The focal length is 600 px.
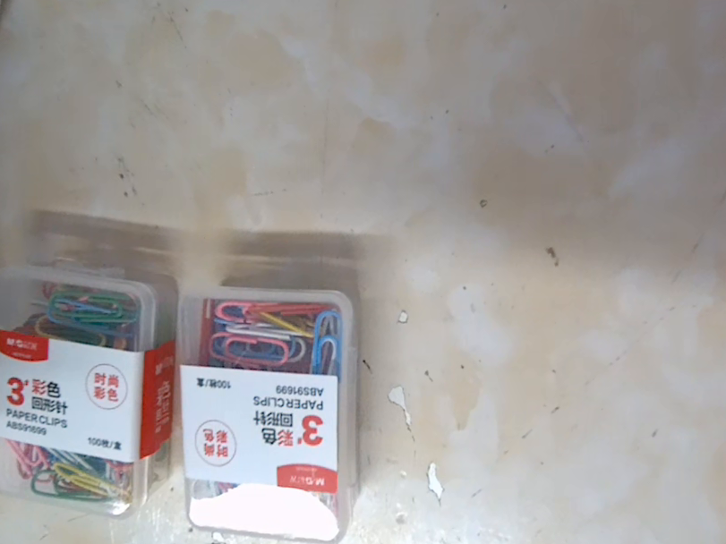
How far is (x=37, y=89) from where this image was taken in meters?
0.211

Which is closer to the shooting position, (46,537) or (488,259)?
(488,259)

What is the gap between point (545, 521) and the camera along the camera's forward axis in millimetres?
182

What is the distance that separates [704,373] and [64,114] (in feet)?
0.709

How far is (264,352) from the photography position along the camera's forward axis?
0.174 meters

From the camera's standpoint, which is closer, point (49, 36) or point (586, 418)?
point (586, 418)

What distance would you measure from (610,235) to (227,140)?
12.1 cm

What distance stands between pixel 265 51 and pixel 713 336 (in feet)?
0.513

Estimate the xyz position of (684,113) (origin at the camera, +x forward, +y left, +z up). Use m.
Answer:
(0.169, -0.091, 0.041)

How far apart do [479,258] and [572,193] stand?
0.105 ft

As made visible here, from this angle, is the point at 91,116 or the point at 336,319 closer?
the point at 336,319

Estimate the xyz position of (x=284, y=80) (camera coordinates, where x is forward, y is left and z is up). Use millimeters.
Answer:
(193, 24, 54)

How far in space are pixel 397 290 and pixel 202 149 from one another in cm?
7.5

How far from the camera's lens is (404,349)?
0.189 m

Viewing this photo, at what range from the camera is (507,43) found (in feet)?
0.585

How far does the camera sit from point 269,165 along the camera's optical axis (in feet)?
0.640

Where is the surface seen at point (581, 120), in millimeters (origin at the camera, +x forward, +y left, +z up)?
(175, -63, 40)

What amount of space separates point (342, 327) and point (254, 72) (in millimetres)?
81

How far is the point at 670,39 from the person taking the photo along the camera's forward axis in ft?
0.553

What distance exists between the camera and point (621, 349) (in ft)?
0.573

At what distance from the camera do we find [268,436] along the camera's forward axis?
17.2 centimetres
